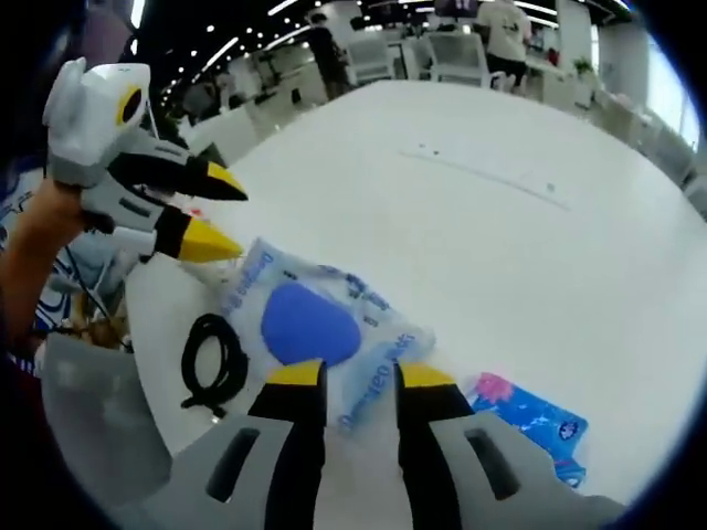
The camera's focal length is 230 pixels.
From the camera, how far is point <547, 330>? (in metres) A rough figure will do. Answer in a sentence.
Point <547, 330> has a depth from the camera of 0.16 m.

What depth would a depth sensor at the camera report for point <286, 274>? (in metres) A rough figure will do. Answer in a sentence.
From the viewpoint of this photo, point <286, 274> is 0.25 m away.

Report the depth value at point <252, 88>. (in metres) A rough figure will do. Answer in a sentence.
Point <252, 88> appears at a camera distance of 3.60 m.

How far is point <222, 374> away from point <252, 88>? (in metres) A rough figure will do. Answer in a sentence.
The 3D distance between point <222, 374> and point <252, 88> comes to 5.49 m.

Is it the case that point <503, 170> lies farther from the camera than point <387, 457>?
yep

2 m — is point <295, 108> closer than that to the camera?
nope

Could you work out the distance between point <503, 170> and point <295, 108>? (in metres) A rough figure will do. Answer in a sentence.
The segment joining point <503, 170> and point <295, 108> has a length of 4.61 m.

